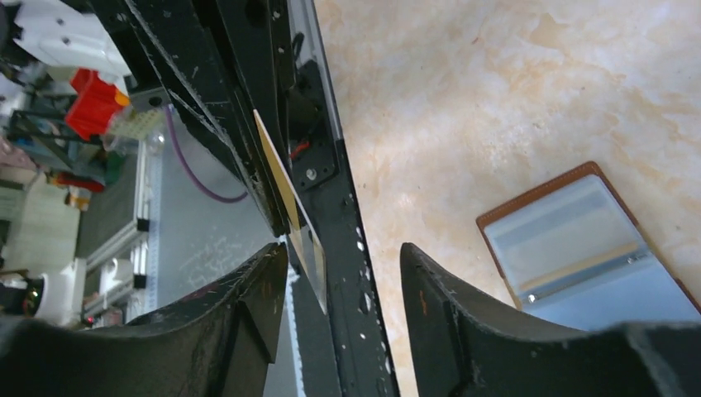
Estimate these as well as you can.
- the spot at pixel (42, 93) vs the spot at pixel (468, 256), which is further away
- The spot at pixel (42, 93).
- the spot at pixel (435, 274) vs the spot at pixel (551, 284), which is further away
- The spot at pixel (551, 284).
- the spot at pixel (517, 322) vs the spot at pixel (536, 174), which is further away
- The spot at pixel (536, 174).
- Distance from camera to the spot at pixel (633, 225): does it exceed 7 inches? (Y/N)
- Y.
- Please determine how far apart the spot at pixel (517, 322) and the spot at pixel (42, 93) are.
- ~129.0 inches.
